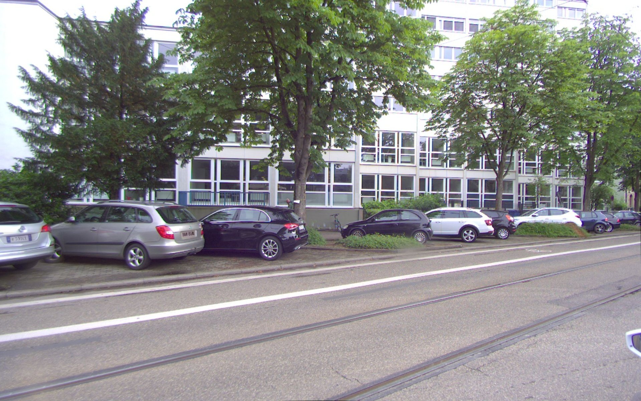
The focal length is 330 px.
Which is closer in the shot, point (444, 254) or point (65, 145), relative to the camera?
point (444, 254)

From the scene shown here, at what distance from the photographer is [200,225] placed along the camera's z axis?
855 cm

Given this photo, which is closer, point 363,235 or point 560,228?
point 363,235

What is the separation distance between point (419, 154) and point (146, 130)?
2525 cm

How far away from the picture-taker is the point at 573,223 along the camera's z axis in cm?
1909

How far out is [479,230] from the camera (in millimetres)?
14569

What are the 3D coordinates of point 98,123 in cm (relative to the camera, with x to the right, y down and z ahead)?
(-732, -248, 1074)

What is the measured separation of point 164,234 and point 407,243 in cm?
761

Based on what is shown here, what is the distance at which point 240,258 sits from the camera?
346 inches

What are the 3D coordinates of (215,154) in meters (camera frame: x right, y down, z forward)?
(-6.79, -2.94, 20.74)

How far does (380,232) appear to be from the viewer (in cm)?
1195

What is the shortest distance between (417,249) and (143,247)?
8.02m

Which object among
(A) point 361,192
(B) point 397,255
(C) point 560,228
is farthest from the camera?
(A) point 361,192

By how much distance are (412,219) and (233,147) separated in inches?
501

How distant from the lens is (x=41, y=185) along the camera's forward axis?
1158cm

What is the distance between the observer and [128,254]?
24.9ft

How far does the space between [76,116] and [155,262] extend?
7.80 meters

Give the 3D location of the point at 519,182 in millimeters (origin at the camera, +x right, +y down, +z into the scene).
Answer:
(22241, -2226, 37145)

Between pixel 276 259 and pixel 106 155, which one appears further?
pixel 106 155

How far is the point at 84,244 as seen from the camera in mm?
7735

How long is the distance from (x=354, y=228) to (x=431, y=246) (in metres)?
3.22

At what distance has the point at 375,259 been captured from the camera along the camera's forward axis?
9.20m

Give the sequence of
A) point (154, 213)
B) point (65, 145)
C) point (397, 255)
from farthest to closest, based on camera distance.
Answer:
1. point (65, 145)
2. point (397, 255)
3. point (154, 213)
